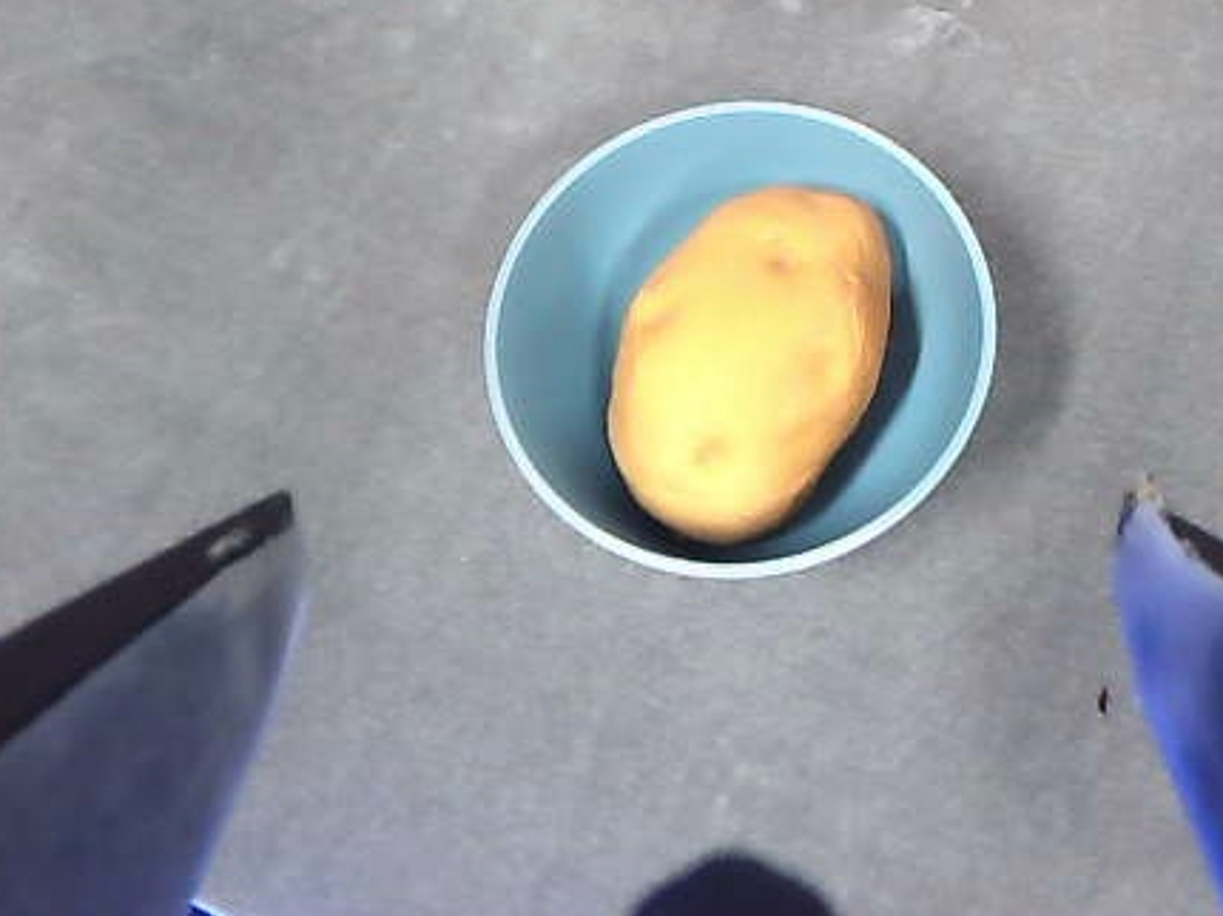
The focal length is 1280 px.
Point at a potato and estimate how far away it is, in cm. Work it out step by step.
Pixel: (749, 359)
Endpoints: (704, 542), (793, 186)
Size in the image = √((793 - 704)² + (542 - 186)²) = 367 px
Real size ≈ 9.1 cm
Distance = focal length × real size / size in the image = 1280 × 9.1 / 367 = 31.7 cm
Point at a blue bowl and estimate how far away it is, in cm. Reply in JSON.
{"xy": [541, 348], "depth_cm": 32.6}
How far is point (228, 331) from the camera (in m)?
0.38
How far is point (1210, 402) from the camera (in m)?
0.34
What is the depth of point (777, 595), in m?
0.33
